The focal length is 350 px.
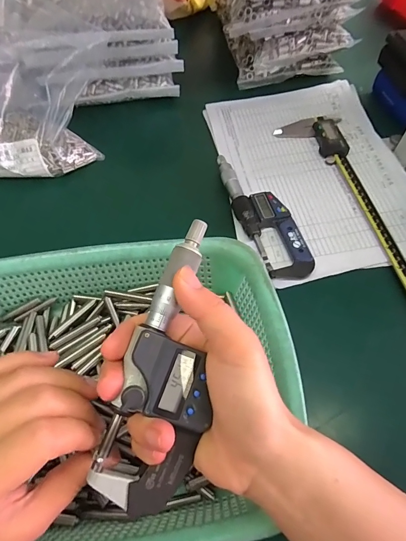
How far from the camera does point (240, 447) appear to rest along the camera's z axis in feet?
0.58

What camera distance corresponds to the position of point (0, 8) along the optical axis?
0.45 meters

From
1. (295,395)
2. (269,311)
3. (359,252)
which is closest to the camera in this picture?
(295,395)

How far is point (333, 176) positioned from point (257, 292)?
22.8 centimetres

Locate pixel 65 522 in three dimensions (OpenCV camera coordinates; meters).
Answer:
(-0.096, 0.176, 0.245)

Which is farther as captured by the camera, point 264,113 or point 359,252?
point 264,113

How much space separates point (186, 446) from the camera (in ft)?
0.64

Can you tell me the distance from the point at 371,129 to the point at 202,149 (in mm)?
225

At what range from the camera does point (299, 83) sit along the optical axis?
511 millimetres

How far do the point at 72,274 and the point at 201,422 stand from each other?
0.19 metres

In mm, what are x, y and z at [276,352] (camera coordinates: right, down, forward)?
(54, 61, 260)

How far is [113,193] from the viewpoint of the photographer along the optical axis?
0.47 metres

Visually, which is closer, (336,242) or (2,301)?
(2,301)

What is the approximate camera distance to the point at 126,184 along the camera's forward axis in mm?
466

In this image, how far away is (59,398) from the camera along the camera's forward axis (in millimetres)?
181

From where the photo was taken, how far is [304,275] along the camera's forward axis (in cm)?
36.3

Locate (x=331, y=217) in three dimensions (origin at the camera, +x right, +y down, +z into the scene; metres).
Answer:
(0.148, -0.061, 0.401)

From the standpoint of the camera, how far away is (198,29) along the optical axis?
2.025 ft

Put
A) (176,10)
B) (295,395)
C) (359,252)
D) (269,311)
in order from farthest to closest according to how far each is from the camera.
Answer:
(176,10), (359,252), (269,311), (295,395)

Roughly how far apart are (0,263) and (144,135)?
275 mm

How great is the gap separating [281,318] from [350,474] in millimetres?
113

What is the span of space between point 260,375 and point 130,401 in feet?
0.22
